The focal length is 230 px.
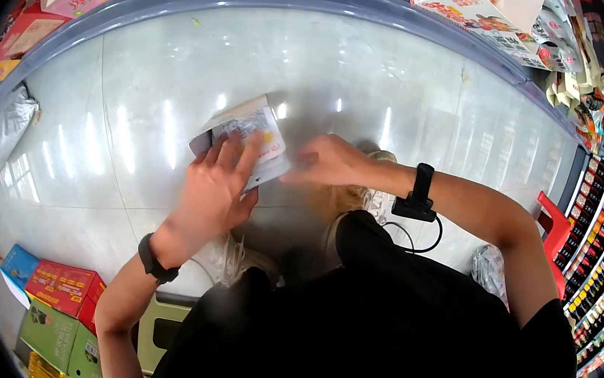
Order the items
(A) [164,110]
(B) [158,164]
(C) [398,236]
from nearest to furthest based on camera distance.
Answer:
(A) [164,110], (B) [158,164], (C) [398,236]

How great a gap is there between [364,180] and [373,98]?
0.213m

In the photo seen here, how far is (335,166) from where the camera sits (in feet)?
0.989

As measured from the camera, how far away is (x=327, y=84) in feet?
1.236

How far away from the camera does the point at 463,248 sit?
760 mm

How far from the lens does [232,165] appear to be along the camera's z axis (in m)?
0.255

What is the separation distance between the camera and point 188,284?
56.0cm

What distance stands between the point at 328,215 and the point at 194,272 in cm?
45.6

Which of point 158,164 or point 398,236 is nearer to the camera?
point 158,164

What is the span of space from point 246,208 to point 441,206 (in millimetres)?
252

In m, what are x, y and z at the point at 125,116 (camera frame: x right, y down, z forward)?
(-0.347, -0.139, 0.328)

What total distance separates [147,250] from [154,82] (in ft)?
0.954

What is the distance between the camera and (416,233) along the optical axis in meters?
0.614

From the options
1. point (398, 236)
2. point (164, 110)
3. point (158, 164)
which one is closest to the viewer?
point (164, 110)

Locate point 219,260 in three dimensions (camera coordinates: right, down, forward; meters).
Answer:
(-0.166, 0.144, 0.421)

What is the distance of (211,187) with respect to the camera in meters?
0.242

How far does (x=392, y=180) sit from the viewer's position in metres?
0.266

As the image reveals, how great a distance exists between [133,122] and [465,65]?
755 mm

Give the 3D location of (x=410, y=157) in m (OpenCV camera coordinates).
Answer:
(0.249, -0.073, 0.476)

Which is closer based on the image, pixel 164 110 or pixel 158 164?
pixel 164 110

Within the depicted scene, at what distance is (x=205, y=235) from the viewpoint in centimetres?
25.3

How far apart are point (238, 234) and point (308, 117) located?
30.0 cm
